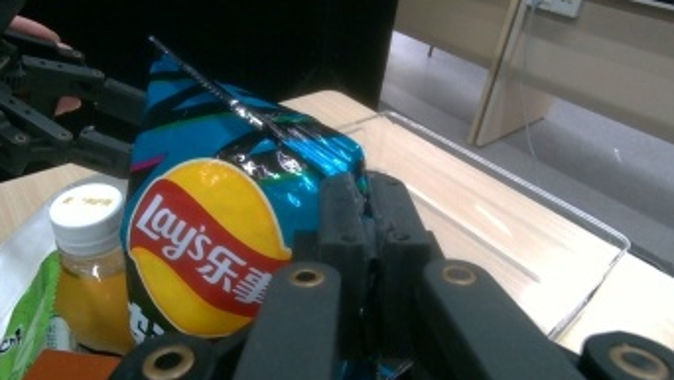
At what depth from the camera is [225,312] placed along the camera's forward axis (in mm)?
113

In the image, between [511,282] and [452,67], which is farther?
[452,67]

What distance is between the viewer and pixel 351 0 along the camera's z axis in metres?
1.428

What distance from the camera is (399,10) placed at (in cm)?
186.0

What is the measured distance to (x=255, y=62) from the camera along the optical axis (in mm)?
1469

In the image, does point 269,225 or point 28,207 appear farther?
point 28,207

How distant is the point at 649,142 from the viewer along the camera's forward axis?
1.995 meters

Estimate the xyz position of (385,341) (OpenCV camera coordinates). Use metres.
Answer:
(0.009, 0.029, 0.083)

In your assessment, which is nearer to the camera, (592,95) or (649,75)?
(649,75)

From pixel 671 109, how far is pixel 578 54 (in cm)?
30.6

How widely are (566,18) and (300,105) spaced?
1.173 m

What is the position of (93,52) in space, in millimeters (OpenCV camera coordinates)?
(-676, -383, 1146)

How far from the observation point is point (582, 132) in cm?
201.8

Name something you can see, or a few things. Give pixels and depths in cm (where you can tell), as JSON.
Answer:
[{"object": "orange juice bottle", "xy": [89, 254], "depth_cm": 17.6}, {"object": "clear plastic tray", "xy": [493, 227]}]

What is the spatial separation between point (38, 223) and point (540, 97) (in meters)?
2.027

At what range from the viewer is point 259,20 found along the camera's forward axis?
1.384 metres

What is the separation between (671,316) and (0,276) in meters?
0.495

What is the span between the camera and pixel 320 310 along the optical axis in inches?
2.47
